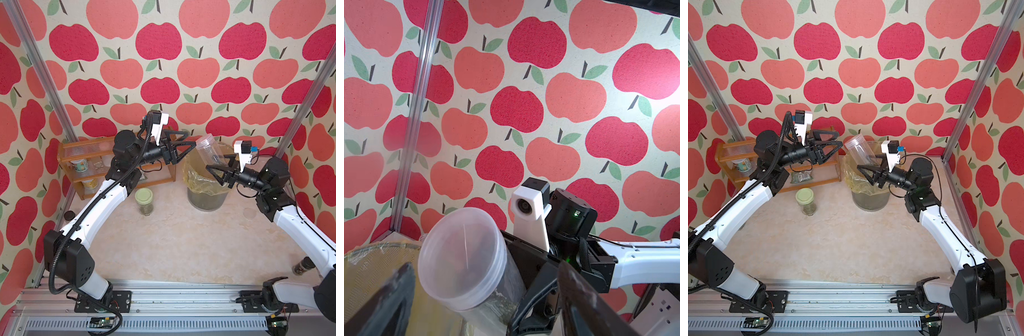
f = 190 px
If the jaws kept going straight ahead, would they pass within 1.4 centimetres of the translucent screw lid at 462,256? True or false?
false
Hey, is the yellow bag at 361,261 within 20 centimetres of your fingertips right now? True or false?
false
